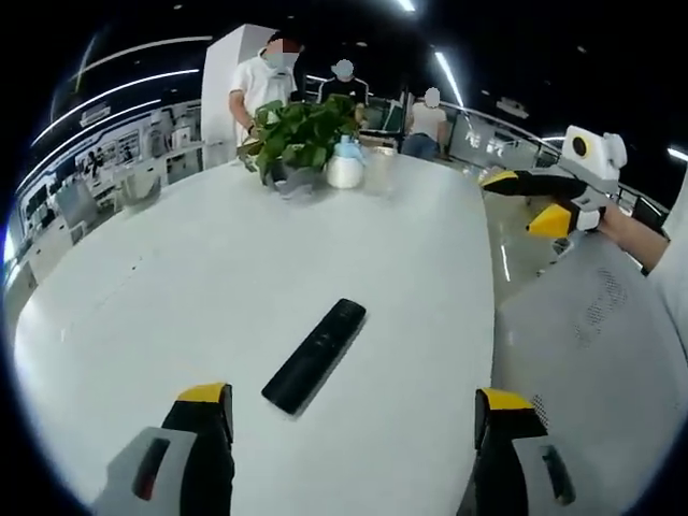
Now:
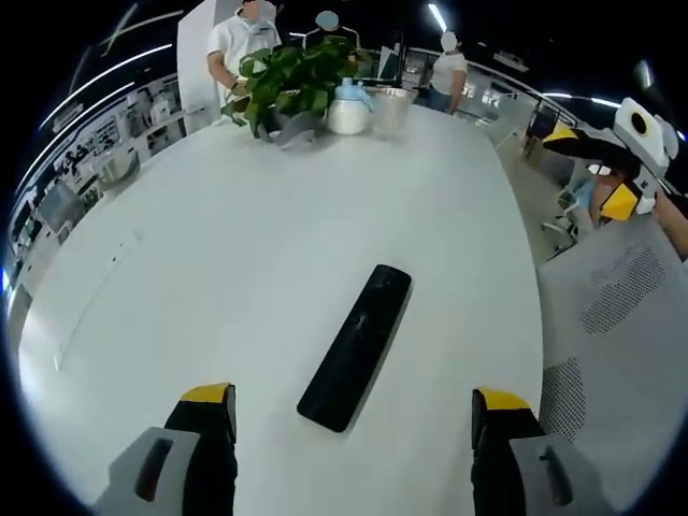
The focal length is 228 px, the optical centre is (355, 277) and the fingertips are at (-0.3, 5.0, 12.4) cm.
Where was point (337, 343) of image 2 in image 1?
[299, 351]
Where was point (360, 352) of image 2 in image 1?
[317, 358]
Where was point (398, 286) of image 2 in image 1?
[354, 315]
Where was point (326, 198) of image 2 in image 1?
[313, 244]
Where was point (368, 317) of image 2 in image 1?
[326, 335]
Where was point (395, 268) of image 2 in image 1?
[354, 302]
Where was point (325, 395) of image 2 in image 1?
[287, 385]
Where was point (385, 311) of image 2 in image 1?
[340, 332]
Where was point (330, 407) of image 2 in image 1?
[290, 395]
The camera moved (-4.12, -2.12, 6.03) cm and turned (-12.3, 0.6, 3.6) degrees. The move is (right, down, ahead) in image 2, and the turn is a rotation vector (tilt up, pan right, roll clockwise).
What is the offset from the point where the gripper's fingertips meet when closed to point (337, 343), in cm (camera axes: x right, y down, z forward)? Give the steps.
Match in image 1: (299, 351)
Lens distortion: too large to triangulate
Depth by eye: about 17.1 cm
Right of the camera: about -1.4 cm
Down from the camera: about 5.1 cm
From the fingertips = (right, down, depth) - fingertips = (-1.4, 5.1, 17.1) - (-0.3, 5.0, 12.4) = (-1.1, 0.1, 4.7) cm
Is that point where the fingertips would close? no
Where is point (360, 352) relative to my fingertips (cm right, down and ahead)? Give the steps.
Match in image 1: (317, 358)
Lens distortion: too large to triangulate
Depth by eye: about 16.6 cm
Right of the camera = (x - centre x) * depth / focal length = (360 - 355) * 16.6 / 228 = 0.4 cm
Down from the camera = (y - centre y) * depth / focal length = (352 - 277) * 16.6 / 228 = 5.5 cm
From the fingertips = (right, down, depth) - fingertips = (0.4, 5.5, 16.6) - (-0.3, 5.0, 12.4) = (0.7, 0.5, 4.2) cm
Is that point where the fingertips would close? no
